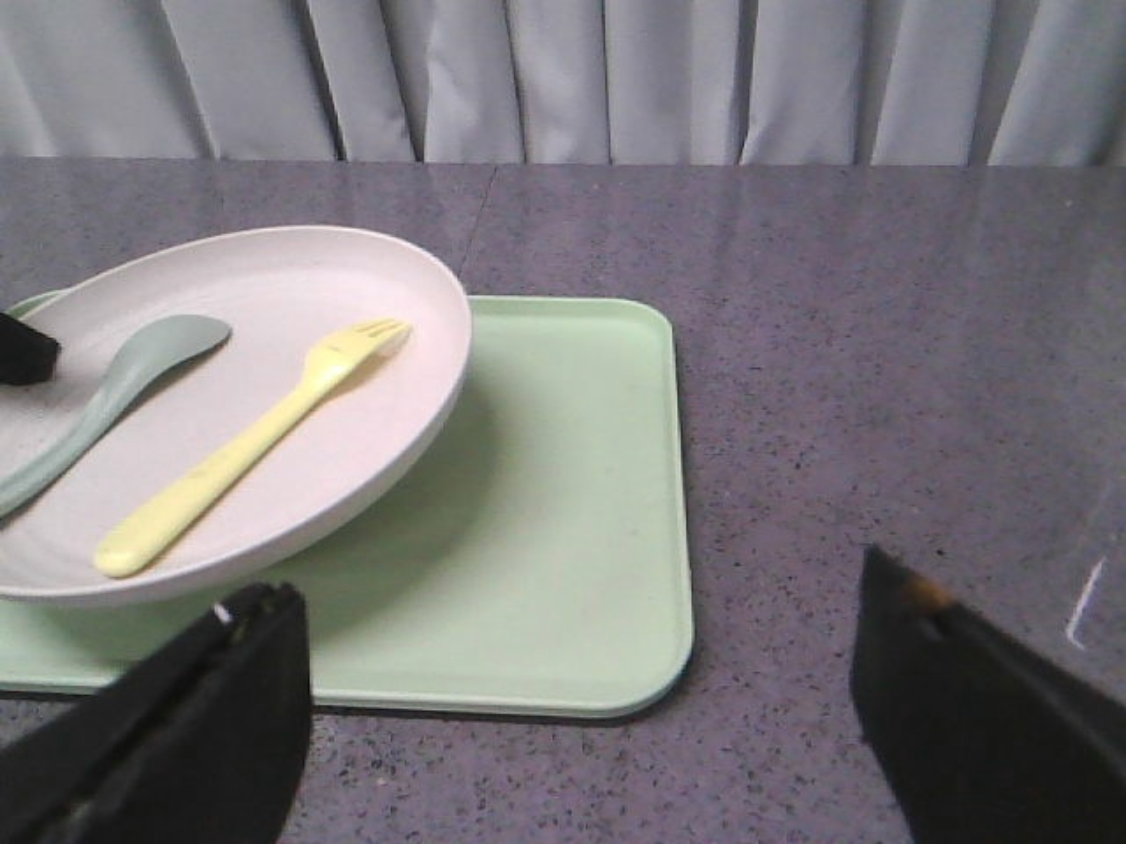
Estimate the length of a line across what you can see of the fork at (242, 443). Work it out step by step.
Actual size ≈ 17.3 cm
Opposite edges: (98, 568), (389, 318)
Size in pixels = √((389 − 98)² + (568 − 318)²) = 384 px
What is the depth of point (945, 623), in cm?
9.4
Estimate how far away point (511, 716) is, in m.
0.30
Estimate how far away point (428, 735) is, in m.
0.29
